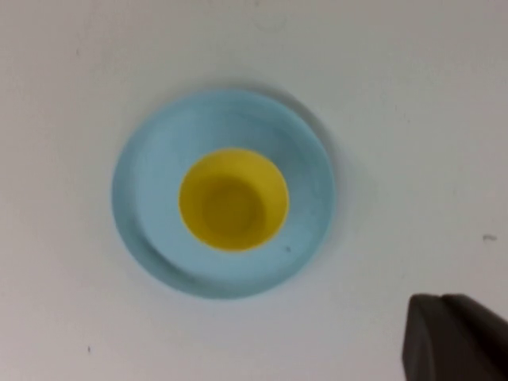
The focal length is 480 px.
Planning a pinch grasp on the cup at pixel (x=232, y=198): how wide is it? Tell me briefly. Roughly 92 mm.
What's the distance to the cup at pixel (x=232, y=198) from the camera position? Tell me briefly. 404 mm or so.
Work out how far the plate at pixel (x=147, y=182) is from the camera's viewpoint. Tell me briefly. Maybe 403 mm.
